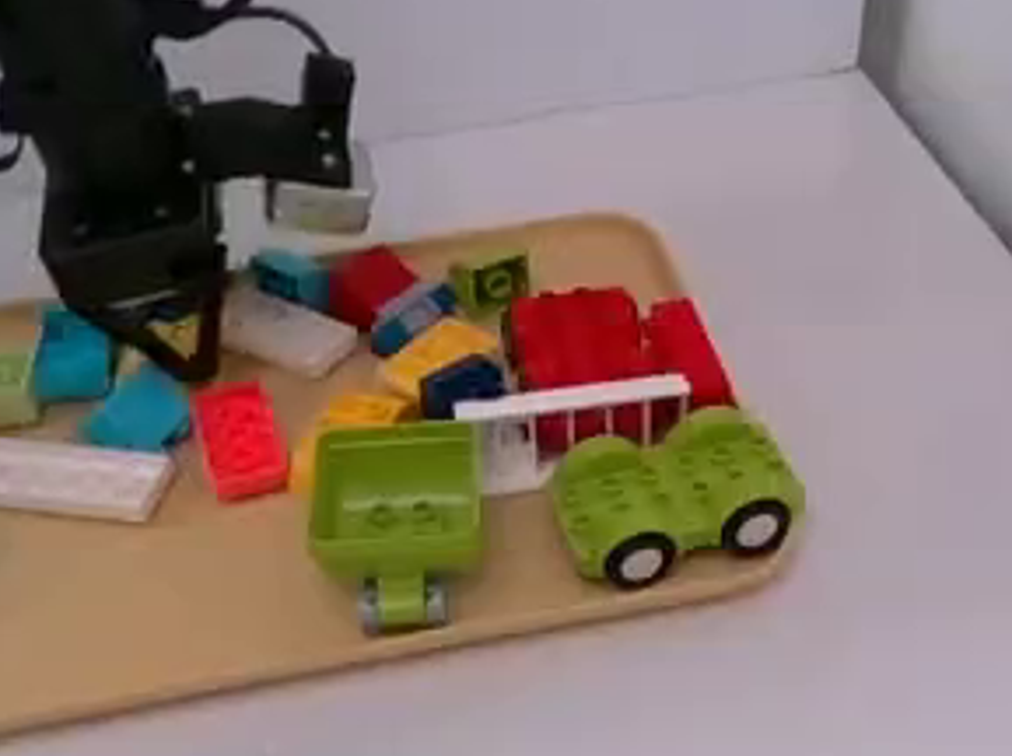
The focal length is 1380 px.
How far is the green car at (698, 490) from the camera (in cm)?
54.4
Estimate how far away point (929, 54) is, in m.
0.812
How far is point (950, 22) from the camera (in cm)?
77.5
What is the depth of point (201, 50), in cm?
75.3
